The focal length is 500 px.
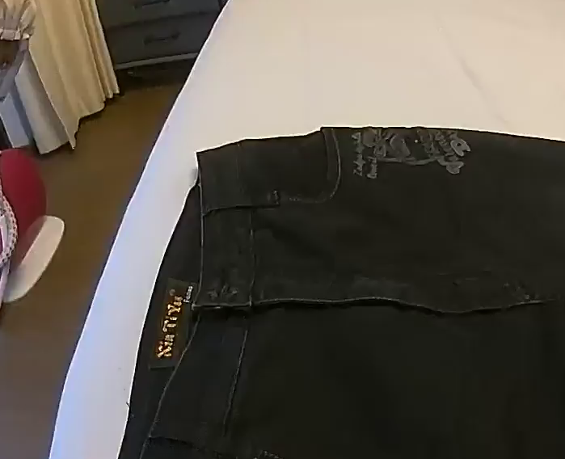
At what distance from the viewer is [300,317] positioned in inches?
11.96

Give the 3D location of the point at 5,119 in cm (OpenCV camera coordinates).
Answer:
(-101.9, -45.6, 162.8)

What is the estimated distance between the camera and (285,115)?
528 mm

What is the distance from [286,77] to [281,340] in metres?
0.41

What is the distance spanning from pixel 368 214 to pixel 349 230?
0.071 feet

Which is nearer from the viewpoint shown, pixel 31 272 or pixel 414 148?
pixel 414 148

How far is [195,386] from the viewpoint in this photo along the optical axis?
272 millimetres

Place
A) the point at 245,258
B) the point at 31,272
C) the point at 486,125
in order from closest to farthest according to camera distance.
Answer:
the point at 245,258 → the point at 486,125 → the point at 31,272

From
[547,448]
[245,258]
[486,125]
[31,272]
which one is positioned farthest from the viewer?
[31,272]

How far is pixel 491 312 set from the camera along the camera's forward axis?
0.29 metres

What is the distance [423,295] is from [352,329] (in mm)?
53

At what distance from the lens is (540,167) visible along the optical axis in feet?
1.31

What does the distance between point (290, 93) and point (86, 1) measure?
1.37 metres

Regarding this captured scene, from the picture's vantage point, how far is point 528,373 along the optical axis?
0.843ft

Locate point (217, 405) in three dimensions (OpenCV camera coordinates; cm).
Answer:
(-3.7, 9.5, 26.2)

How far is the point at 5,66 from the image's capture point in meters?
1.04

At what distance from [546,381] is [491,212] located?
145 millimetres

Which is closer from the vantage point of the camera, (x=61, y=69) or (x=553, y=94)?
(x=553, y=94)

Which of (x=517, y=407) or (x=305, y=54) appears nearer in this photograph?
(x=517, y=407)

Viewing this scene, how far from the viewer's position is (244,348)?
290 millimetres

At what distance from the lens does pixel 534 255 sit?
0.32 meters

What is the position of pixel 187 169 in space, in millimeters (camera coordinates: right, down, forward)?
(-89, -59, 467)

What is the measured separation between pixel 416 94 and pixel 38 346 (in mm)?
1077
